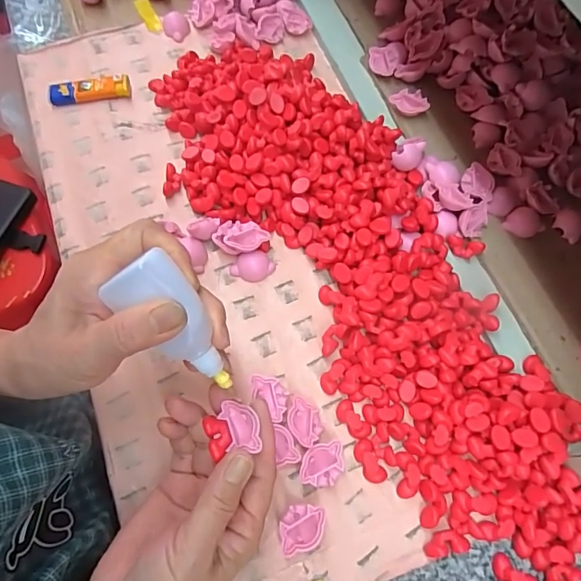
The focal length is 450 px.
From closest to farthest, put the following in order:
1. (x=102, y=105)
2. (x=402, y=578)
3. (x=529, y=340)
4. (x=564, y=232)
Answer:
1. (x=402, y=578)
2. (x=529, y=340)
3. (x=564, y=232)
4. (x=102, y=105)

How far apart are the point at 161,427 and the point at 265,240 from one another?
0.573 feet

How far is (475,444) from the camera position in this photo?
334mm

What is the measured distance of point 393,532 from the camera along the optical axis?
1.054 feet

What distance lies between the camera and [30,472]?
25.4 centimetres

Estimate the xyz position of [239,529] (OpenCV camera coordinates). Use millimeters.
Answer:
(-31, 145, 275)

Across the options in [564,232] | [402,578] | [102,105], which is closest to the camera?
[402,578]

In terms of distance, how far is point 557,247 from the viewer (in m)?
0.407

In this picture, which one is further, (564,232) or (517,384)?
(564,232)

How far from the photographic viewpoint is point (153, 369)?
361mm

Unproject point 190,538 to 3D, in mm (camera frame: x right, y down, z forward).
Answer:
(-55, 137, 249)

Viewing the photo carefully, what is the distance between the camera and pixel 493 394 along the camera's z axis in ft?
1.142

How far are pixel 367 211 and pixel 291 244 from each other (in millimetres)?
72

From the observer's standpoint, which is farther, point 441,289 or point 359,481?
point 441,289

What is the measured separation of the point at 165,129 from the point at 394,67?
244 mm

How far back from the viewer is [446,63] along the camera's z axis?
462mm

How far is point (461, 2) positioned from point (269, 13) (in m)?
0.202

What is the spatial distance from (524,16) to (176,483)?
52.0 cm

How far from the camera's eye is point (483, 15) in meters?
0.457

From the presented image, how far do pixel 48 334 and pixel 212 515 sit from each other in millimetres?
135

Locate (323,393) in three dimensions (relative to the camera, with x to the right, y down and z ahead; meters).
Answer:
(0.026, 0.082, 0.357)

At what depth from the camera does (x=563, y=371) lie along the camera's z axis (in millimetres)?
361

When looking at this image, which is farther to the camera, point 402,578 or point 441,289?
point 441,289
